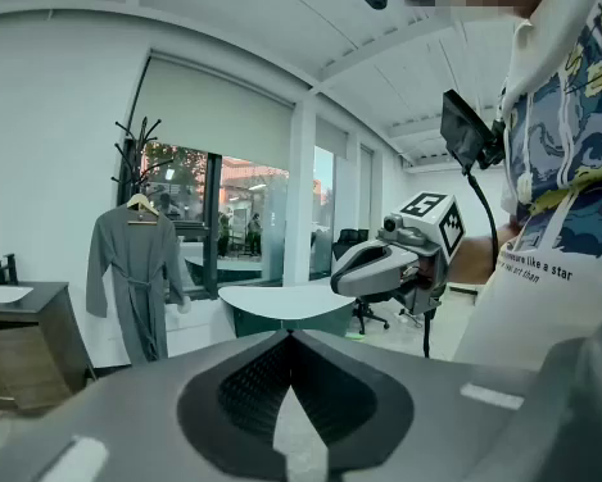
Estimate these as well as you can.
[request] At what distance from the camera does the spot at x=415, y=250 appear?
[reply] 0.20m.
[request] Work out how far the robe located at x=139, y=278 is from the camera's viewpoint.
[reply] 0.83m.
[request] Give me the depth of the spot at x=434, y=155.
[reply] 3.37m.
